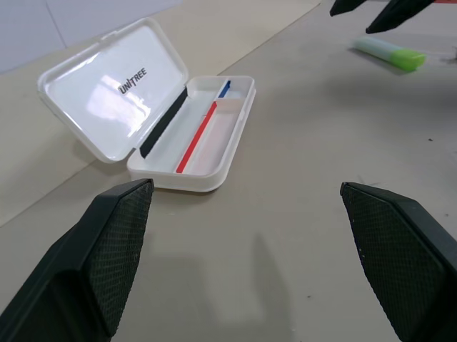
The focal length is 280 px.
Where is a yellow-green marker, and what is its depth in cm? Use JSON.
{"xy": [391, 53], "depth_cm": 39.2}
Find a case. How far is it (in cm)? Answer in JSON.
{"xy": [108, 92], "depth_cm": 26.1}
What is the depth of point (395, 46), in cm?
40.0
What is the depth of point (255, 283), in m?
0.169
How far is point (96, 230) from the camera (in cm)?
6.5
